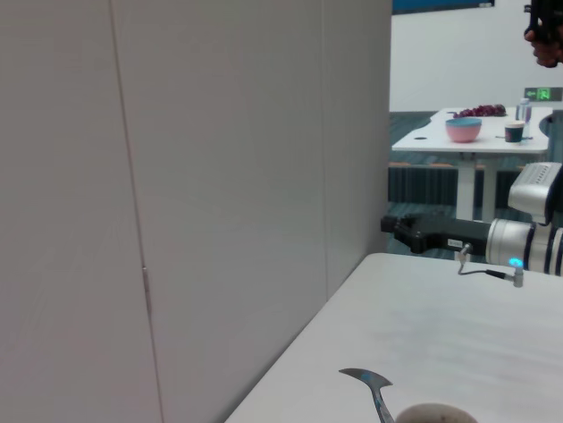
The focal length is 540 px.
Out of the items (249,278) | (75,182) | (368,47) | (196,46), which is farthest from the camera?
(368,47)

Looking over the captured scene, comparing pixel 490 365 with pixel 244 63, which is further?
pixel 490 365

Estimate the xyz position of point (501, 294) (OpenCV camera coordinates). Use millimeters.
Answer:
(348, 132, 873)

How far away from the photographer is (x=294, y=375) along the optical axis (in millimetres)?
698

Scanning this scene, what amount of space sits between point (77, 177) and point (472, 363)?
1.769 feet

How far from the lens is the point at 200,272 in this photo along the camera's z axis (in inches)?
21.62

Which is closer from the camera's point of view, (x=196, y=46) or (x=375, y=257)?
(x=196, y=46)

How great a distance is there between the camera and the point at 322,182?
80.8 cm

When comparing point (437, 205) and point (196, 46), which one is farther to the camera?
point (437, 205)

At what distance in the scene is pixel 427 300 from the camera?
34.22 inches

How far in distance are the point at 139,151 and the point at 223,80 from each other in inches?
5.56

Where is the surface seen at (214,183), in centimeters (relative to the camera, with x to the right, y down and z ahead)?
(-6.8, -2.8, 55.2)

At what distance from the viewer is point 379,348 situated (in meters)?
0.745

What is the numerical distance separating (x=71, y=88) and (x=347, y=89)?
1.785ft

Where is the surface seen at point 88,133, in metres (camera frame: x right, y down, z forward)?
(-0.141, -0.057, 0.401)

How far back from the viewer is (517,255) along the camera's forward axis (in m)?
0.649

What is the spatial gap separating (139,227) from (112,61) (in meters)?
0.136

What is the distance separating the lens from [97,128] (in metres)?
0.408

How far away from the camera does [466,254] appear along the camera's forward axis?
685mm

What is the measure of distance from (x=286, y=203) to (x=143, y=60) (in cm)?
30.9

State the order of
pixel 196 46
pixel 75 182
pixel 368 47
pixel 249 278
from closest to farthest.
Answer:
pixel 75 182 < pixel 196 46 < pixel 249 278 < pixel 368 47

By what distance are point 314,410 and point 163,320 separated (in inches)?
9.08

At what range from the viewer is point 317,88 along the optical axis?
0.754m
